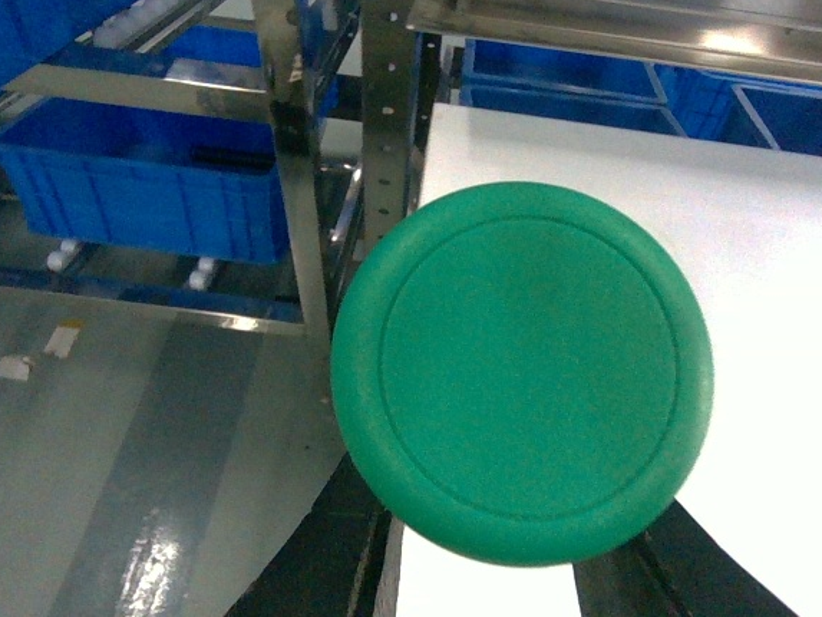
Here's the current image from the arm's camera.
### The green button located at (522,358): how wide (cm)? Round it. Just the number.
4

### How much is the distance from the blue bin located at (643,115) to the green button located at (522,358) (cm)? Round it. Just the number.
100

